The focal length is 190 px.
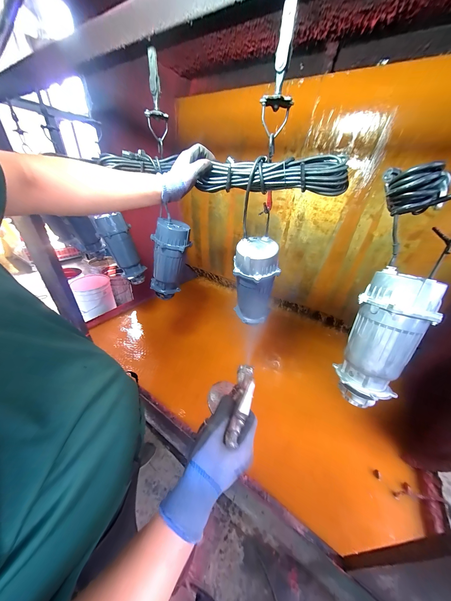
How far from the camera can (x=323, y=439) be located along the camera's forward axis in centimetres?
96.2

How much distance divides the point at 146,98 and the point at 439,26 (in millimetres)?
1332

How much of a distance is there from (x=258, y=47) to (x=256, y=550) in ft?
8.239

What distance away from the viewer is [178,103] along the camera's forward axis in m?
1.363

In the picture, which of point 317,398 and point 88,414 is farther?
point 317,398

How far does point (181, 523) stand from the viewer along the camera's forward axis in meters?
0.223

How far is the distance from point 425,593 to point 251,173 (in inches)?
39.43

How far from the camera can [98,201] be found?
408 millimetres

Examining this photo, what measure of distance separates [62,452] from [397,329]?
635mm

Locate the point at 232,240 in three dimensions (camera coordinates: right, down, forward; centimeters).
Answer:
(5.8, -49.0, 155.2)

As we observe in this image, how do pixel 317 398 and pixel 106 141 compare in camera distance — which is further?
pixel 106 141

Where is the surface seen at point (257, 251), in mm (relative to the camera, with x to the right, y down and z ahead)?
(97, -149, 581)

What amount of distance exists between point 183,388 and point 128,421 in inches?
37.60

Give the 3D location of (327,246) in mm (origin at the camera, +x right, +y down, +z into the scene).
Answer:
(630, -332, 1174)

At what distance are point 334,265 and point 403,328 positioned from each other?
856 mm

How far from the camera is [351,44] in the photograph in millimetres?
870

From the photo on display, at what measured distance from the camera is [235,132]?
53.09 inches

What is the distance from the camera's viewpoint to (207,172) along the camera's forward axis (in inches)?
18.66

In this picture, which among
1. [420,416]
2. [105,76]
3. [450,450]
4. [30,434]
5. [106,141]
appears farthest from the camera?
[106,141]

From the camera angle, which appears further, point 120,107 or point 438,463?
point 120,107

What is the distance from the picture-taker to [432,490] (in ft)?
2.457

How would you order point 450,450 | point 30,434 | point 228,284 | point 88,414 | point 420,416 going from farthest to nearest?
point 228,284 > point 420,416 > point 450,450 > point 88,414 > point 30,434

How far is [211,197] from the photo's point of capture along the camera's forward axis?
1.391 metres
